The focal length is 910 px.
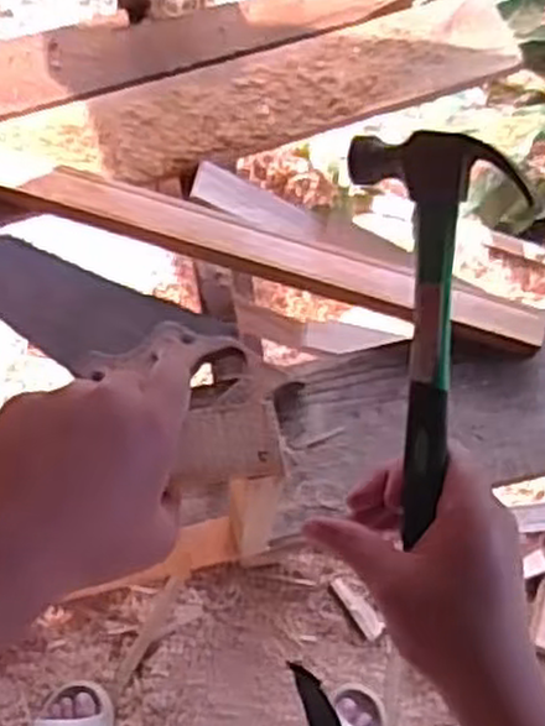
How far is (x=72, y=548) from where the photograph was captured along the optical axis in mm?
421

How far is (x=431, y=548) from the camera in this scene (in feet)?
1.464

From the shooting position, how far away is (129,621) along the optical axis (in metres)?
1.345

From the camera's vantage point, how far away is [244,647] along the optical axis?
1376mm

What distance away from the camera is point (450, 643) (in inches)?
16.94

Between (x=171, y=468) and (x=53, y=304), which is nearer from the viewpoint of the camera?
(x=171, y=468)

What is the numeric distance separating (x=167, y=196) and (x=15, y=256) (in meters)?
0.152

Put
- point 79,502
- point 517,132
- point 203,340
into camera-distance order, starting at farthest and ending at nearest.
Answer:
point 517,132 > point 203,340 > point 79,502

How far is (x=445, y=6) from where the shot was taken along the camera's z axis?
3.236ft

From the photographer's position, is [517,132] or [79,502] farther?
[517,132]

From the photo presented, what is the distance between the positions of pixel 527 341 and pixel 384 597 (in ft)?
1.505

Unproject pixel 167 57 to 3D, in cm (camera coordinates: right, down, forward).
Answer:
(-10.2, -29.3, 94.1)

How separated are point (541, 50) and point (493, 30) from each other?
513 millimetres

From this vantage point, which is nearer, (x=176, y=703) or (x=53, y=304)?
(x=53, y=304)

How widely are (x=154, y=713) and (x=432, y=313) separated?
1047 mm

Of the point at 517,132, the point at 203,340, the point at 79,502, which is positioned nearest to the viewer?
the point at 79,502

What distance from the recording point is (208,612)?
1.367 metres

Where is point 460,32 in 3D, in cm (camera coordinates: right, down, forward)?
(18.9, -32.7, 97.1)

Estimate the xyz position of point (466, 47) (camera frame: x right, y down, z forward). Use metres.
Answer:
(0.195, -0.312, 0.967)

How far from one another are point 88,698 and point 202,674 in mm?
175

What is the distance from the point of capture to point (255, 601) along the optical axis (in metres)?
1.388

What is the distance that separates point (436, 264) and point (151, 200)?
450 millimetres

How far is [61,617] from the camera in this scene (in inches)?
52.92
